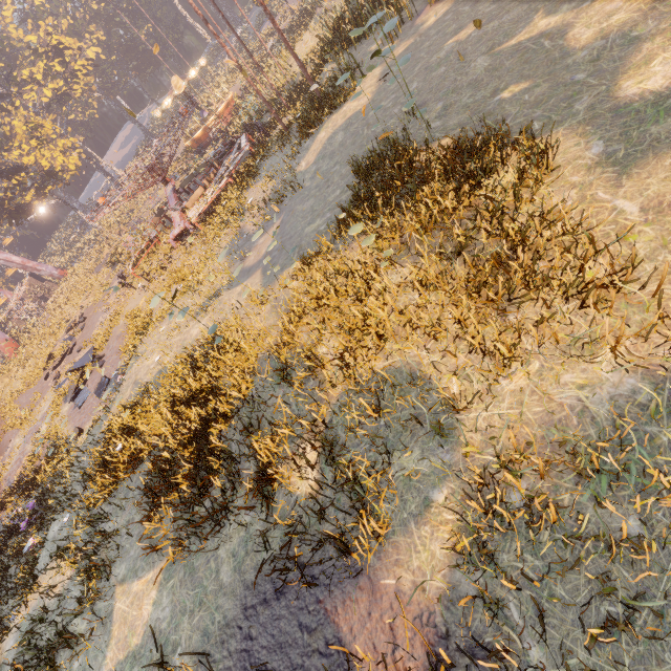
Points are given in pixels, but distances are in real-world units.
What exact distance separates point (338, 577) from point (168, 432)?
524 cm

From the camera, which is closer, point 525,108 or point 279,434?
point 279,434

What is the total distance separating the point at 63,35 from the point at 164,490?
7573 centimetres

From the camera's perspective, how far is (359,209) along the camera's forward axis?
7.77 meters

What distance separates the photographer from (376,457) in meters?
4.61

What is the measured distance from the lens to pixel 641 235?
3.94 metres

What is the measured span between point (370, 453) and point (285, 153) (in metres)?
14.2

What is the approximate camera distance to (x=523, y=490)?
3363mm

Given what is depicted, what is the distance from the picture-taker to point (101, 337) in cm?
1900

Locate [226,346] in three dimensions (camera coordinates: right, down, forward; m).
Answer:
(-2.56, 0.26, 7.93)

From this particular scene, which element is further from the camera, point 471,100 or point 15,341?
point 15,341

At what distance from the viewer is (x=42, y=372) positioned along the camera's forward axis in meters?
25.8

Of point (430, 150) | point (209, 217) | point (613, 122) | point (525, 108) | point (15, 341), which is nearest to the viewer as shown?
point (613, 122)

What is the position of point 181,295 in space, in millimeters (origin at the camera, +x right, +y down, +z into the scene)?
(-6445, -1694, 14078)

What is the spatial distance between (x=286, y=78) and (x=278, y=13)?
32.8m

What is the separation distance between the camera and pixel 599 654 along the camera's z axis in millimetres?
2629

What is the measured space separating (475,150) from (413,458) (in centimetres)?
575

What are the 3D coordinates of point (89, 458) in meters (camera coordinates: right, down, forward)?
(-6.74, 3.38, 9.20)

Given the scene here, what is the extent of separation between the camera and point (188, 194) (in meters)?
27.9

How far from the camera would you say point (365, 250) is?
7.09 m

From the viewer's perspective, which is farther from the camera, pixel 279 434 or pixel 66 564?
pixel 66 564

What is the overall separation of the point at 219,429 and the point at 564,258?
6.38m

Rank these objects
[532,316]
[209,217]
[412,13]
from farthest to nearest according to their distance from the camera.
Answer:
[209,217] → [412,13] → [532,316]
